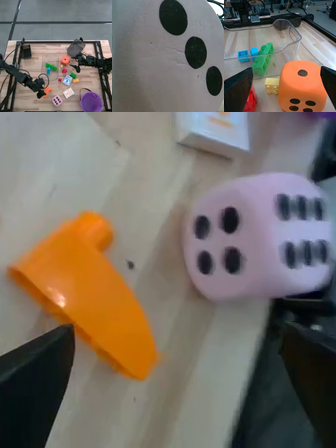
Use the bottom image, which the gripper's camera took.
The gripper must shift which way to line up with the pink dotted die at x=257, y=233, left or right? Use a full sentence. To grasp the pink dotted die at x=257, y=233, the jaws have to slide right.
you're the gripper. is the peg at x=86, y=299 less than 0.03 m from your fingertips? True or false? false
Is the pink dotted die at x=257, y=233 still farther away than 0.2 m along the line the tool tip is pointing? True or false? false
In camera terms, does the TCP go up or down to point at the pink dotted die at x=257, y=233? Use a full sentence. To point straight at the pink dotted die at x=257, y=233, the robot's hand shifts in its camera picture up.
